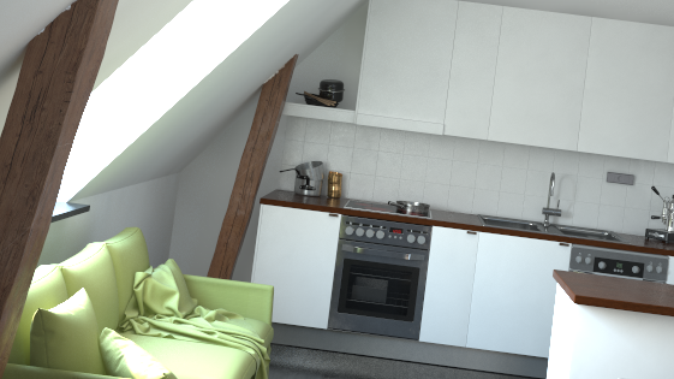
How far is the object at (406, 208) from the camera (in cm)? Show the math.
Edges: (387, 204), (430, 208)
Actual size ≈ 28.8 cm
Size in pixels = √((430 − 387)² + (208 − 204)²) = 43 px
Focal length ≈ 1070 px
Distance from the camera = focal length × actual size / size in pixels = 1070 × 28.8 / 43 = 716.7 cm
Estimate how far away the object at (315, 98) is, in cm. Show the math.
Edges: (295, 93), (336, 105)
Actual size ≈ 29.4 cm
Size in pixels = √((336 − 295)² + (105 − 93)²) = 43 px
Distance from the camera = focal length × actual size / size in pixels = 1070 × 29.4 / 43 = 731.6 cm
